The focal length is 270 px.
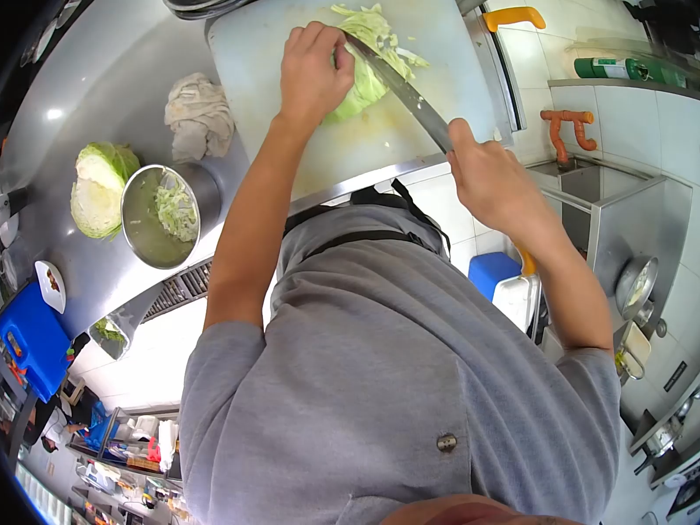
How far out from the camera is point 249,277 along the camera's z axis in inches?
10.80

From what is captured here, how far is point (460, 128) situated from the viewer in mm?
216

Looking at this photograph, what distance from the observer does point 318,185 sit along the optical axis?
1.243 ft

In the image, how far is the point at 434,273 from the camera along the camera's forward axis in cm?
29.6

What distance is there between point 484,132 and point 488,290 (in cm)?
108.4

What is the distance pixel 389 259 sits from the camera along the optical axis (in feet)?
1.013

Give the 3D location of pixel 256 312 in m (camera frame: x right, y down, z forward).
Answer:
(-0.107, 0.056, 0.288)

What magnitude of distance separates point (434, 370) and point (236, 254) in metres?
0.222

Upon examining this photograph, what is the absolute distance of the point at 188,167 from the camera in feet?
1.219

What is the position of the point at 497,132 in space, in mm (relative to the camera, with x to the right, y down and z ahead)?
(255, -234, 383)

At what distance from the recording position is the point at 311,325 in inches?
8.92

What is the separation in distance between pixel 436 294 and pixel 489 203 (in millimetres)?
102

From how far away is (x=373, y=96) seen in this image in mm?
287

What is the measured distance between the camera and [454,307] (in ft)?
0.757

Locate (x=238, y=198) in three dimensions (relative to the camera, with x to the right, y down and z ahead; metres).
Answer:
(-0.127, -0.072, 0.279)
